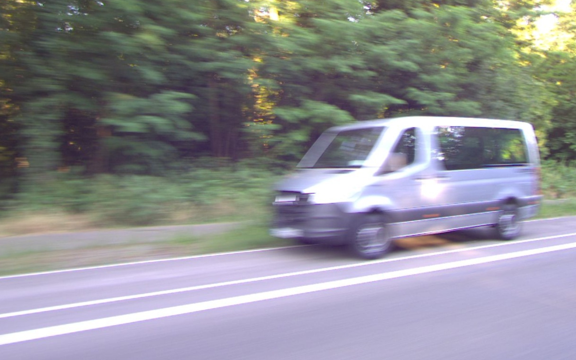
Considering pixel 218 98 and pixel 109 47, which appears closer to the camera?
pixel 109 47

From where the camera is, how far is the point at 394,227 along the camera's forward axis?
25.3ft

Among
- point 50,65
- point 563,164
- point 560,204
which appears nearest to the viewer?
point 50,65

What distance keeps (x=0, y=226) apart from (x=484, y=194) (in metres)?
9.88

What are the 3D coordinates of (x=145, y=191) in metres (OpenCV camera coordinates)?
(-3.44, 0.26, 11.06)

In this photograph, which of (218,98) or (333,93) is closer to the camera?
(333,93)

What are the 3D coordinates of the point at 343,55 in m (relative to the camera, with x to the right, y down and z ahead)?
(1.85, -4.03, 15.60)

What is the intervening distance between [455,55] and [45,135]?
1426cm

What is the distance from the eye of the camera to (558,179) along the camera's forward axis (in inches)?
866

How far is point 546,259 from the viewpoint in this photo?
23.9 ft

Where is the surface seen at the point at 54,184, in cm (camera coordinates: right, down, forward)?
(-574, 11, 1110)

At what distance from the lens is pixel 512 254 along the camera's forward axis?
25.2 ft

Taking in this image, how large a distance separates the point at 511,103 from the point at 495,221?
35.5 feet

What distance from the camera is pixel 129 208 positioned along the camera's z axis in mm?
11148

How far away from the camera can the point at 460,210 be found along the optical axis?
8745mm

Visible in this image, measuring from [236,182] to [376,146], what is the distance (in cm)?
668

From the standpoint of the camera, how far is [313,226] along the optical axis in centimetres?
725

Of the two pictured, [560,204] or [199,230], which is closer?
[199,230]

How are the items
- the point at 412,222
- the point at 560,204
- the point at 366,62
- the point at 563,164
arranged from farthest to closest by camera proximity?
the point at 563,164 → the point at 366,62 → the point at 560,204 → the point at 412,222

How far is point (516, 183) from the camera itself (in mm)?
9733

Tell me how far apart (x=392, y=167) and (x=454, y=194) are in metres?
1.71

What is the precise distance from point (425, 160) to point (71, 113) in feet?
43.6

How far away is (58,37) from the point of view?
35.4ft
